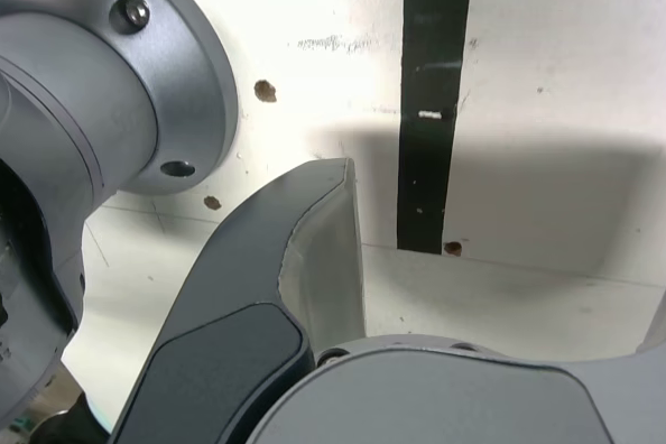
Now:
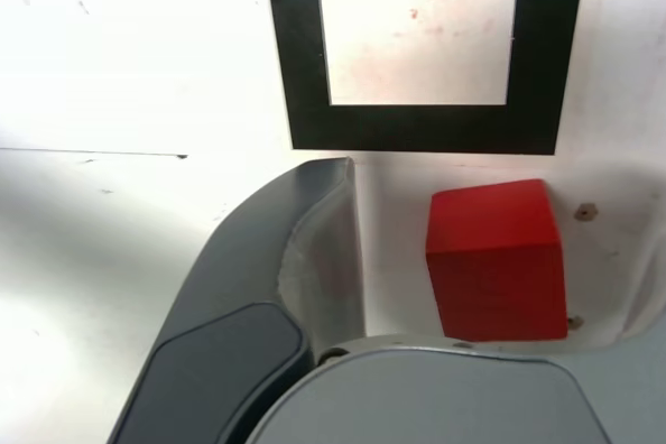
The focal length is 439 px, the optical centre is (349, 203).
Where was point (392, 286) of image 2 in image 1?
out of view
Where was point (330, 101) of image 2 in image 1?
out of view
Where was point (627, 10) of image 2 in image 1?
out of view
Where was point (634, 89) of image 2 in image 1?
out of view
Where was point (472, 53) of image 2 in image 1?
out of view
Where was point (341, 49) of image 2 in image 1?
out of view
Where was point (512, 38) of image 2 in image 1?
out of view
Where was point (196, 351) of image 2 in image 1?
on the gripper
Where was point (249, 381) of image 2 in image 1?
on the gripper
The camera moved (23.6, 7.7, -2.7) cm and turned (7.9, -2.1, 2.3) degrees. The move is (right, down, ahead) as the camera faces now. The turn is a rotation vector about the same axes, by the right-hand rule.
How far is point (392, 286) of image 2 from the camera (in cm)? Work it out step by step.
Same point in image 1: out of view, so can't triangulate
Depth ~ 20.1 cm
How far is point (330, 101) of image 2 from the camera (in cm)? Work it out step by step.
Same point in image 1: out of view, so can't triangulate
Depth ~ 16.3 cm
